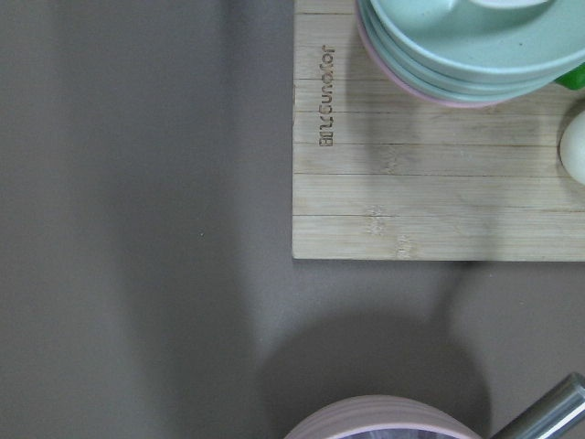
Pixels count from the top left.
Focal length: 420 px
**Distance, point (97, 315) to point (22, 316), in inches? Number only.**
2.4

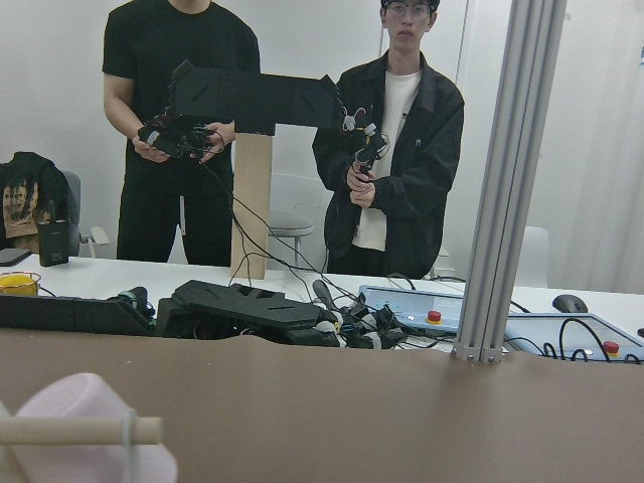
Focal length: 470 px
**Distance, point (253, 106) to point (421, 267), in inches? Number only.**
31.3

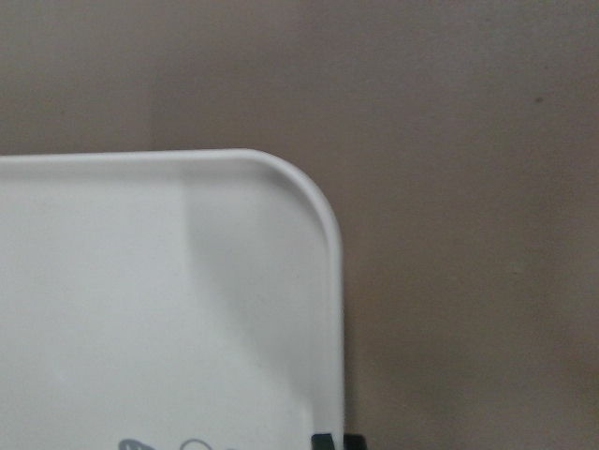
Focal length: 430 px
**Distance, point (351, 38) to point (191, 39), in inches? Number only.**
4.5

